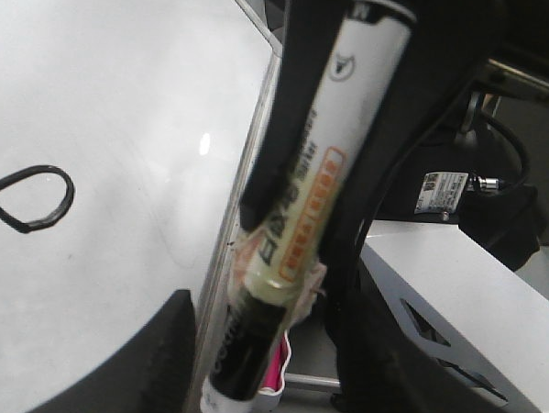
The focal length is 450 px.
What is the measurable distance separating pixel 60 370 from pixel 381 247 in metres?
0.352

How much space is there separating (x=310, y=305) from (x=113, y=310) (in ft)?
0.353

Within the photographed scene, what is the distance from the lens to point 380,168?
123mm

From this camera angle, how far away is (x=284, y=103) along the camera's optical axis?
0.116m

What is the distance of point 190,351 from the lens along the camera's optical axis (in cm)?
10.1

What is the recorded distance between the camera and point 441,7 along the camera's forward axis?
116 millimetres

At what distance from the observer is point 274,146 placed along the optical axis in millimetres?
116

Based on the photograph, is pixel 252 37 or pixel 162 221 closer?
pixel 162 221

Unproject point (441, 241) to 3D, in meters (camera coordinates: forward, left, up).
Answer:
(0.476, -0.173, -0.036)

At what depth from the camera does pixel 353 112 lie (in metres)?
0.110

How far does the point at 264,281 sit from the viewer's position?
0.383 ft

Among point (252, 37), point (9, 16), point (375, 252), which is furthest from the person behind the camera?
point (252, 37)

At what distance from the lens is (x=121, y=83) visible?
0.278 metres

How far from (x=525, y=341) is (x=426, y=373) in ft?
1.402

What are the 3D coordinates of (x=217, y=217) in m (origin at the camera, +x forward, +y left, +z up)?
(0.300, 0.038, -0.008)

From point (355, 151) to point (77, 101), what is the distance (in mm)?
183

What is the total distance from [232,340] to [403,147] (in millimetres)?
69

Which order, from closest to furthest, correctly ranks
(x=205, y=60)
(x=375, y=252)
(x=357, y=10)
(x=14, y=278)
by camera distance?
(x=357, y=10)
(x=14, y=278)
(x=205, y=60)
(x=375, y=252)

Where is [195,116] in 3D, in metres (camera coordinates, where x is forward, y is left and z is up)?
(0.335, 0.059, 0.067)

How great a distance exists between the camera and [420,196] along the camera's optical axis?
464mm

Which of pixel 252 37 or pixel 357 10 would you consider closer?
pixel 357 10

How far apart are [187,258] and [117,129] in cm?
8.3

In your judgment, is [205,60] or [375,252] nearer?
[205,60]
